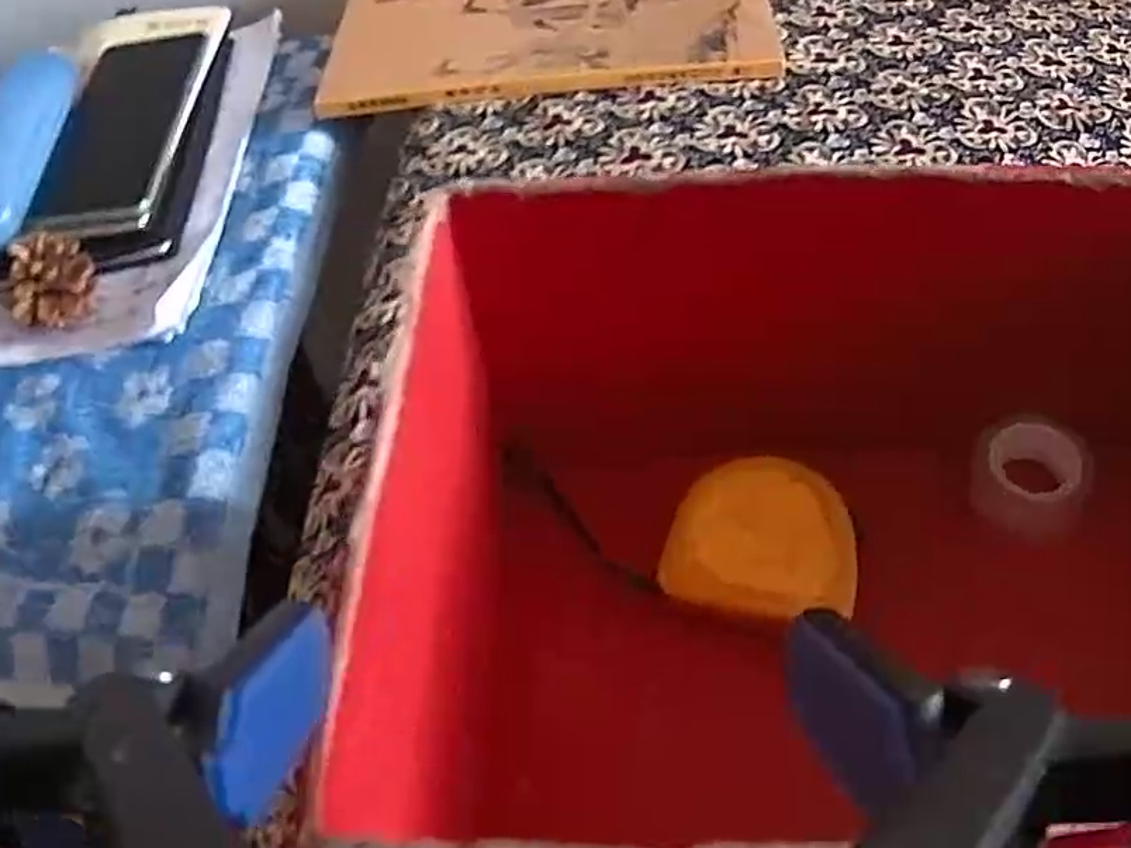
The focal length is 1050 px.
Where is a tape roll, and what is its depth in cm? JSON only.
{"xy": [1029, 473], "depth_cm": 34.7}
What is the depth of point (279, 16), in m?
0.64
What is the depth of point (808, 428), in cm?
36.1
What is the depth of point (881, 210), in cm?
28.6
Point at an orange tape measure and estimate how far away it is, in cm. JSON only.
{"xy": [758, 540], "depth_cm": 32.3}
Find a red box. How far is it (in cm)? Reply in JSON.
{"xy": [393, 547], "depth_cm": 23.8}
